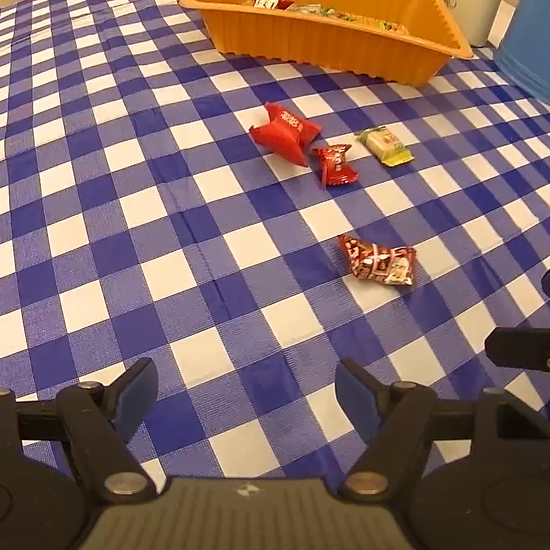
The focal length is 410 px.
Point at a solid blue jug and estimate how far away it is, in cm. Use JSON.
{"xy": [546, 40], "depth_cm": 33.6}
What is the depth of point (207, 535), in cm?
4.9
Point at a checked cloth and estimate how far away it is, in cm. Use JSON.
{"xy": [66, 204], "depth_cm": 26.8}
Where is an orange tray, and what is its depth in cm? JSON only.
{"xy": [240, 28], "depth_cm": 33.6}
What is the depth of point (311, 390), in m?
0.209
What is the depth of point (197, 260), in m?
0.248
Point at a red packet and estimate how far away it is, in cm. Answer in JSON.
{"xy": [338, 172], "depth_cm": 27.6}
